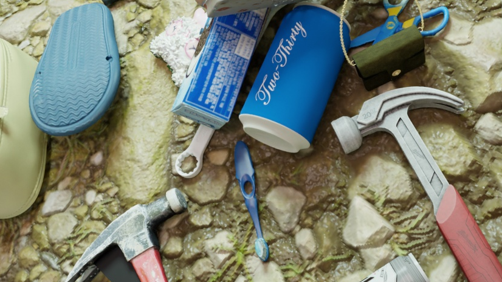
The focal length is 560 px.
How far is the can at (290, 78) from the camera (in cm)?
59.0
